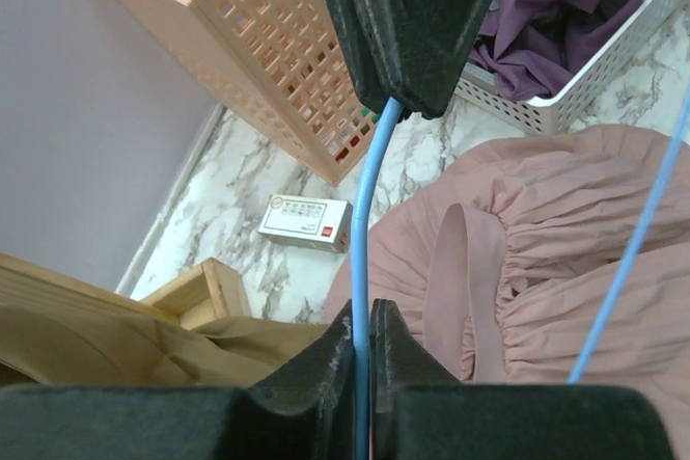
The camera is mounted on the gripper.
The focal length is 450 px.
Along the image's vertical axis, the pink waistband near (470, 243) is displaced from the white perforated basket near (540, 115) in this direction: down.
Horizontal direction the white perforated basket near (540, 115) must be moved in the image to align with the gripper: left.
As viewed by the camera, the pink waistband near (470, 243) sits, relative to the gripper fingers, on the right.
